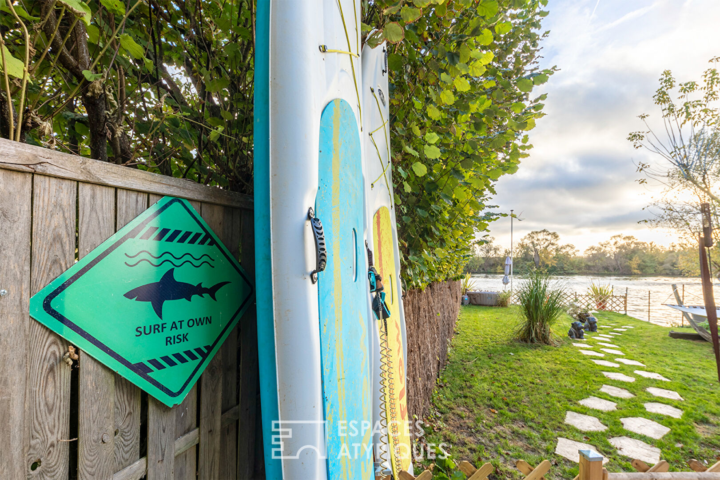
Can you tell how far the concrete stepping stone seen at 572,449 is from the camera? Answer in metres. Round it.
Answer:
2.89 m.
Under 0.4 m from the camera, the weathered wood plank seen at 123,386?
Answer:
No.
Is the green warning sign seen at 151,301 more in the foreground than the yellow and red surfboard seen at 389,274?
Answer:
Yes.
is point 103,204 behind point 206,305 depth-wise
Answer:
No.
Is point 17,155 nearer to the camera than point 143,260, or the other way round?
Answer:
Point 17,155.
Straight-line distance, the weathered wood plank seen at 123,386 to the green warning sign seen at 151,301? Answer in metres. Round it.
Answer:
0.21 m.
